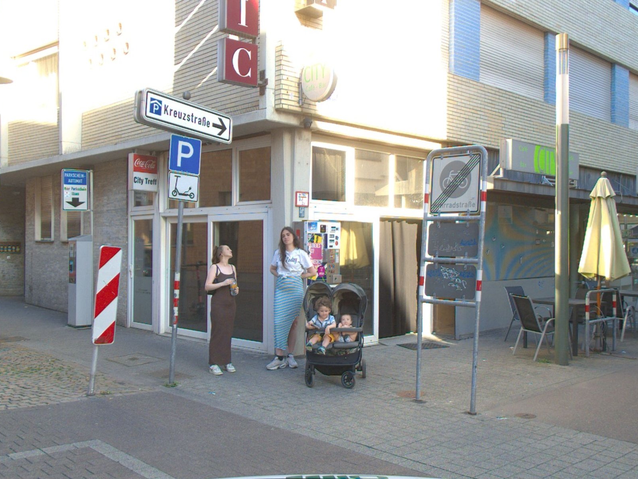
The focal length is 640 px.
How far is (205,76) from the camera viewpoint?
32.9ft

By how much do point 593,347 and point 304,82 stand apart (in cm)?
626

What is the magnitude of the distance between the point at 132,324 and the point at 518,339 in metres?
6.98

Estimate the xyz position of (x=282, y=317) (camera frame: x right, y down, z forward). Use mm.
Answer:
(-467, 957, 8322)

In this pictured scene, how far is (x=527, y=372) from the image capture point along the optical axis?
331 inches

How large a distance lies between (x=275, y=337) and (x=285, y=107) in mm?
3075

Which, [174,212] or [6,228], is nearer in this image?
[174,212]

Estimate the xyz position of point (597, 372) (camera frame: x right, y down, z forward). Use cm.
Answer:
(368, 167, 861)

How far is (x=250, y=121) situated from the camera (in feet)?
28.1

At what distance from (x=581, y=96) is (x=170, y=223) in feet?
31.5

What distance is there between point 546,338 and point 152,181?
22.3 feet

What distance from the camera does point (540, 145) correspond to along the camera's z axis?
456 inches

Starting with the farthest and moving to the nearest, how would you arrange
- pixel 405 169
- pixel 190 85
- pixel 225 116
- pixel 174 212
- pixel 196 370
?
1. pixel 405 169
2. pixel 174 212
3. pixel 190 85
4. pixel 225 116
5. pixel 196 370

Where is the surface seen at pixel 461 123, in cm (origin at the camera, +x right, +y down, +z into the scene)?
(244, -189, 1112)

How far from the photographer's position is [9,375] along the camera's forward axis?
7.92m

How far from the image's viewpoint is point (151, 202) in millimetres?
13194

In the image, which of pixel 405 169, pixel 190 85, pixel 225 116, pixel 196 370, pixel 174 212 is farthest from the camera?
pixel 405 169

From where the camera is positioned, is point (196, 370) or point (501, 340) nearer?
point (196, 370)

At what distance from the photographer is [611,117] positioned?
15.8 meters

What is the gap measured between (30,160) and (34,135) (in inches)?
23.2

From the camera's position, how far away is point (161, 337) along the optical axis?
1096cm

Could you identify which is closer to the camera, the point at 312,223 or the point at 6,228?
the point at 312,223

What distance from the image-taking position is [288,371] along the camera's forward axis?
840 cm
